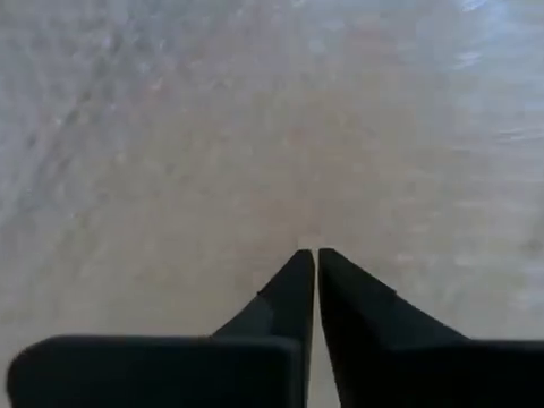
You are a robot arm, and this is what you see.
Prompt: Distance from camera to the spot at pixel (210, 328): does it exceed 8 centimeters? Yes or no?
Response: yes

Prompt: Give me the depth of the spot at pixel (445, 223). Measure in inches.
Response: around 5.1 inches

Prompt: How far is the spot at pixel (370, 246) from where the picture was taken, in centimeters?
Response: around 13.1 centimeters

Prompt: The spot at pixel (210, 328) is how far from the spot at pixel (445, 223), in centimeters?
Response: around 9.2 centimeters

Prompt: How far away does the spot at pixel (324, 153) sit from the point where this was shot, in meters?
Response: around 0.139 meters

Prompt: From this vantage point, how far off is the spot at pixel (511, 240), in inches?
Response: around 5.0 inches

